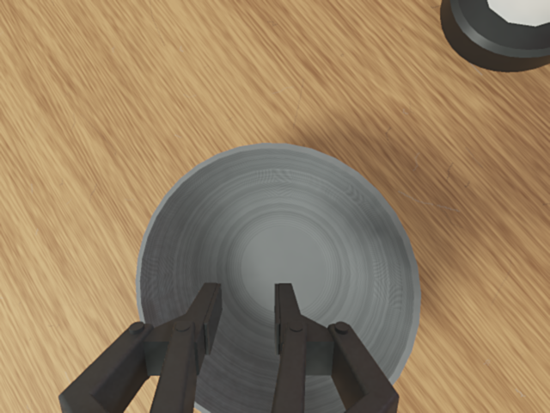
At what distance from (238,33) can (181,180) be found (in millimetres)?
140

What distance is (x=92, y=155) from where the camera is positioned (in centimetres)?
24.8

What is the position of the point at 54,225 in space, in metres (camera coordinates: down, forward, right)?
(0.017, 0.253, -0.199)

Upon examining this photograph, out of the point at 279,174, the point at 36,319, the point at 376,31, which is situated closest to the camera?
the point at 279,174

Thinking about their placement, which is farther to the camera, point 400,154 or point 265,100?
point 265,100

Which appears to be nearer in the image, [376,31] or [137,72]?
[376,31]

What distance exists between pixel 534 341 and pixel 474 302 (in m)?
0.039

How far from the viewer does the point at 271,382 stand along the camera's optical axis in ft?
0.573

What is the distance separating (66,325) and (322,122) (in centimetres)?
27.6

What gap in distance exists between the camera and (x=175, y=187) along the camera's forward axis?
164 mm

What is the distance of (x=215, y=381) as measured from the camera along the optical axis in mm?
170

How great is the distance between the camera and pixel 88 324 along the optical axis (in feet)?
0.789

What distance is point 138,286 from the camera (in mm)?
165

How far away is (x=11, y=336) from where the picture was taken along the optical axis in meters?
0.257

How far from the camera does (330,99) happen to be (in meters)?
0.206

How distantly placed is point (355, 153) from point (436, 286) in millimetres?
105

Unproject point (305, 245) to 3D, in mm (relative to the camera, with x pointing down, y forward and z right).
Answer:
(28, 201, 22)
